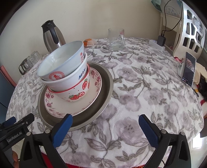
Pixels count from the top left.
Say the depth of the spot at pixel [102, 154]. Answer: 146 mm, roughly.
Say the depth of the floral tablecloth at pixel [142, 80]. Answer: 252 mm, roughly.
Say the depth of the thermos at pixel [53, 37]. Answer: 263 mm, roughly.
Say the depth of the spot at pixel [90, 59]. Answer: 353 mm, roughly.
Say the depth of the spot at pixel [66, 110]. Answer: 179 mm, roughly.
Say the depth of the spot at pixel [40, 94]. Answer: 194 mm, roughly.
